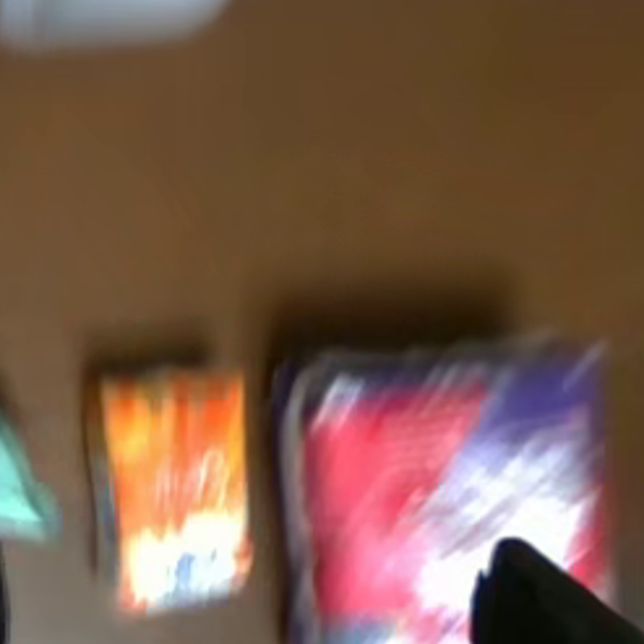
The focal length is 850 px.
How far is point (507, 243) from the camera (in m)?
0.43
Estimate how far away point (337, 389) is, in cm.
32.7
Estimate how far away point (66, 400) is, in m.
0.33
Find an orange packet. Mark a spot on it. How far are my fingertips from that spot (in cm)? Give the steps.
Where the fingertips would meet: at (226, 585), depth ~ 9.5 cm
Orange packet: at (168, 418), depth ~ 31.3 cm
Forward = object depth - fingertip depth = 31.3 - 9.5 = 21.8 cm
Right of the fingertips ~ -2.4 cm
Down from the fingertips ~ 1.5 cm
Distance = sqrt(forward**2 + right**2 + down**2) = sqrt(21.8**2 + (-2.4)**2 + 1.5**2) = 22.0 cm
